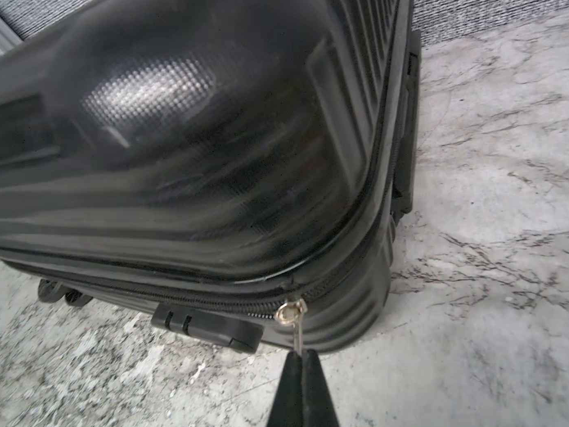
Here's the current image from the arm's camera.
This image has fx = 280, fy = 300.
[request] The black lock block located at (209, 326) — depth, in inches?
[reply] Maybe 5 inches.
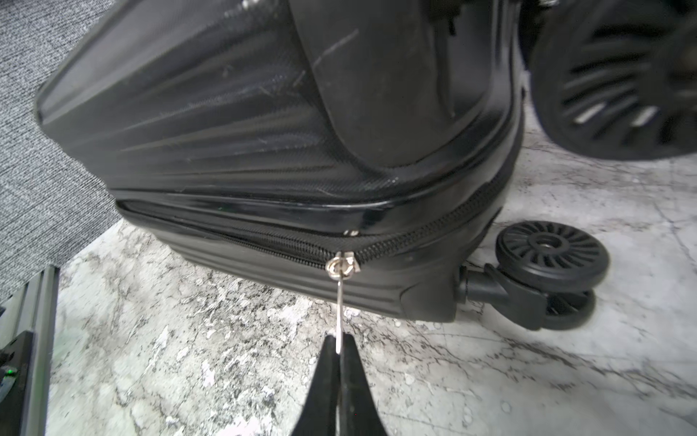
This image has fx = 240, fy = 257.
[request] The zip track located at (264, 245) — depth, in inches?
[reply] Maybe 5 inches.
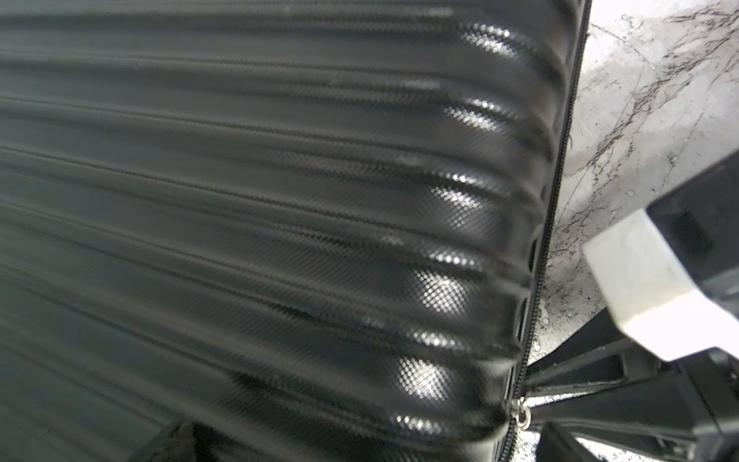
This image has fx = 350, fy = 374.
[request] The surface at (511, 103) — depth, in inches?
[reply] Maybe 3 inches.
